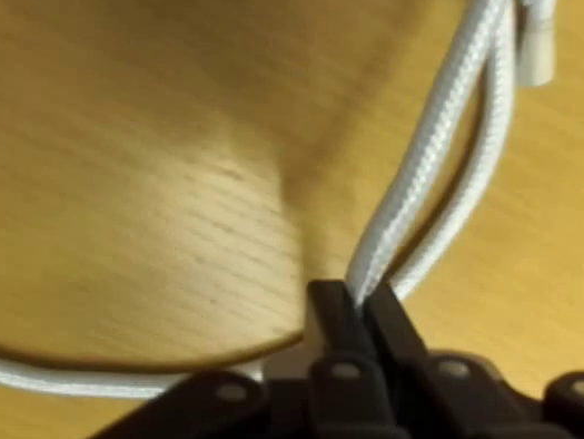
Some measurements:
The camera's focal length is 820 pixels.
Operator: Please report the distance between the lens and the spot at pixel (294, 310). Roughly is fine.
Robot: 22 cm.
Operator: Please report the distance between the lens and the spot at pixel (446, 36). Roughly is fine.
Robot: 19 cm.
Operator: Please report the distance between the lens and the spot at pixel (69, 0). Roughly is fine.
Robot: 17 cm.
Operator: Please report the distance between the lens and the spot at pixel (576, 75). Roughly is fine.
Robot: 19 cm.
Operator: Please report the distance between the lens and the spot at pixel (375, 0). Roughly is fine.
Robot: 18 cm.
